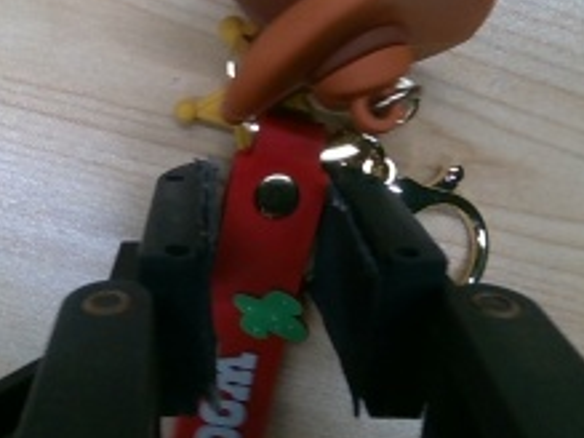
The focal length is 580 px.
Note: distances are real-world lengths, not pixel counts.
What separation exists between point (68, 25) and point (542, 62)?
0.284 feet

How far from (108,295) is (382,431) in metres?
0.077

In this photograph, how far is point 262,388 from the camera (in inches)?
3.58

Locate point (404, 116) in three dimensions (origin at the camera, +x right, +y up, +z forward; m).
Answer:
(0.015, 0.014, 0.079)

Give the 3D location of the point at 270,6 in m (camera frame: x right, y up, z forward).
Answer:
(-0.003, 0.029, 0.078)

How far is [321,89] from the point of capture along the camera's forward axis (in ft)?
0.260

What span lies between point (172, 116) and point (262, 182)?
3.0cm

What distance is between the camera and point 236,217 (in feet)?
0.279

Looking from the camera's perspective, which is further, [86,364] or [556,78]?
[556,78]

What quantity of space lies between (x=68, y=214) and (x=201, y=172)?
0.030m

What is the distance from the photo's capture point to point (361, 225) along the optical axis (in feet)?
0.264

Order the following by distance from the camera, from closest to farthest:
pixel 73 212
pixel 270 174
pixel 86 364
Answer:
1. pixel 86 364
2. pixel 270 174
3. pixel 73 212

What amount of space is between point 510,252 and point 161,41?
0.078 metres

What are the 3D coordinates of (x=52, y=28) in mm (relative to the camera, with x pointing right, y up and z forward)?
(-43, 34, 98)

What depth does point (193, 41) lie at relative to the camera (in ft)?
0.334

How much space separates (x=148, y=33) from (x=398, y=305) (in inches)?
2.51

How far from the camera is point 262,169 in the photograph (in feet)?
0.273

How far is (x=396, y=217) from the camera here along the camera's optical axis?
8.1cm

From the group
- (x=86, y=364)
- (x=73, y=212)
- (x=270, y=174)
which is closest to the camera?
(x=86, y=364)

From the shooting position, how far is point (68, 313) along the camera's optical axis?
0.066 meters

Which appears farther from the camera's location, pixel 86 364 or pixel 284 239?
pixel 284 239

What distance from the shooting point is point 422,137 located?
111 mm

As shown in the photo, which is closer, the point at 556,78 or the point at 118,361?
the point at 118,361
